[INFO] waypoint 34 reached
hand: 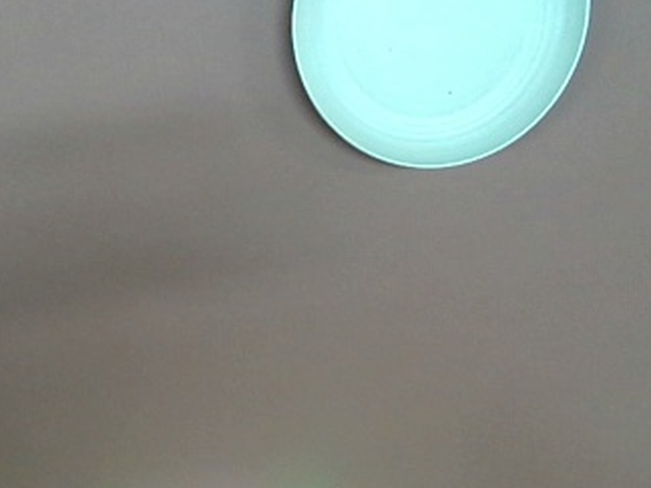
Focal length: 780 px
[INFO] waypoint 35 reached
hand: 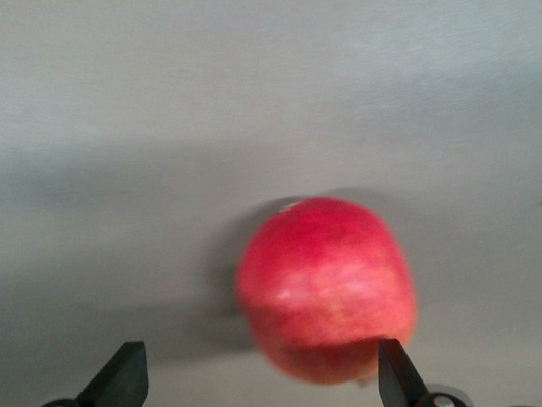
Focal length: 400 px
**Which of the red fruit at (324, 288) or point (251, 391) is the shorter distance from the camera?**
the red fruit at (324, 288)

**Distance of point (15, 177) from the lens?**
19.2 cm

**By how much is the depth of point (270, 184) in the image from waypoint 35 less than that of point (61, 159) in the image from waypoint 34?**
41.7 cm

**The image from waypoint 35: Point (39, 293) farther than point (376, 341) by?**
3.7 cm

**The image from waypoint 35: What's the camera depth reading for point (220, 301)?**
20.7 cm

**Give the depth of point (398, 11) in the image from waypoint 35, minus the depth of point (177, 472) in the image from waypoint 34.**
-54.5 cm

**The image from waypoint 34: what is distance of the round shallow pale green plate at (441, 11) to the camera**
60.5 cm

